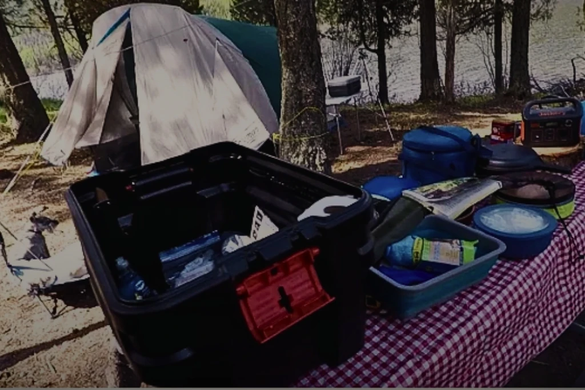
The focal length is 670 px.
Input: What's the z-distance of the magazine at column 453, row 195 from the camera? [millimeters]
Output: 1839 millimeters
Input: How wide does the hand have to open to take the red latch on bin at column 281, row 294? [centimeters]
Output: 11.8 centimeters
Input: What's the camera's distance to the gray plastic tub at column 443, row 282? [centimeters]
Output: 155.3 centimeters
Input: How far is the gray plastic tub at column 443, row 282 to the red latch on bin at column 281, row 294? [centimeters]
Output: 45.0 centimeters
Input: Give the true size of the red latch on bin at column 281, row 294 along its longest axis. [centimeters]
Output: 18.9 centimeters
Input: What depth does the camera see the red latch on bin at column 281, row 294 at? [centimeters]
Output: 129.5 centimeters
